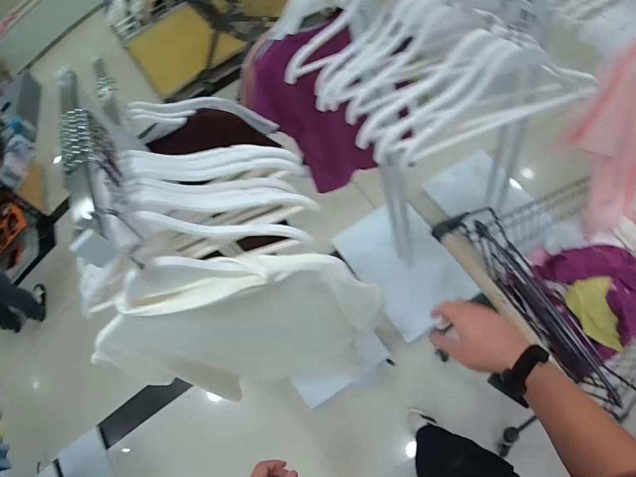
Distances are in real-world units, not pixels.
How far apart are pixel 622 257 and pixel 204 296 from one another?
1046 mm

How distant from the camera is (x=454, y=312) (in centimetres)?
51.5

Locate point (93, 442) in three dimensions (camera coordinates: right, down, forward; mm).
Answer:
(-1169, 948, 1615)

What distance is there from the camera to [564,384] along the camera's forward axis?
0.375 meters

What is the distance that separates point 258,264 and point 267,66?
70.4 centimetres

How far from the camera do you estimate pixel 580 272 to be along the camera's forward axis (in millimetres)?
818

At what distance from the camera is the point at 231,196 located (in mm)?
490

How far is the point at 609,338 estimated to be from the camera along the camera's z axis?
0.823 m

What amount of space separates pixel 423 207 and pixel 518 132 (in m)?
0.596

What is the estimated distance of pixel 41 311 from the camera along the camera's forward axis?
2096mm

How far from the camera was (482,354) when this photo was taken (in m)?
0.444

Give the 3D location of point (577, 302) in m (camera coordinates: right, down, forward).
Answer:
(0.631, 0.134, 0.833)

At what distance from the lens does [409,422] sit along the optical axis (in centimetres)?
137.4

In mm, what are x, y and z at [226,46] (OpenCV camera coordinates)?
(-592, -1223, 2302)

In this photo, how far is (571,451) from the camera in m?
0.346
